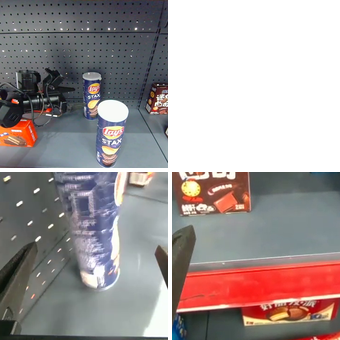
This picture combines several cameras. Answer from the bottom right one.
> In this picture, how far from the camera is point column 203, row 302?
25 centimeters
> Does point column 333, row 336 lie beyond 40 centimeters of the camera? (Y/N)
Y
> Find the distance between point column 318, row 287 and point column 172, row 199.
24 centimeters
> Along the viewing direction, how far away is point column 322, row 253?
25 centimeters
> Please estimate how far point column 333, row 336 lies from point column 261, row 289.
34 centimeters
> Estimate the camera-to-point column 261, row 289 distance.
25 centimeters
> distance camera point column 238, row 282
24 centimeters
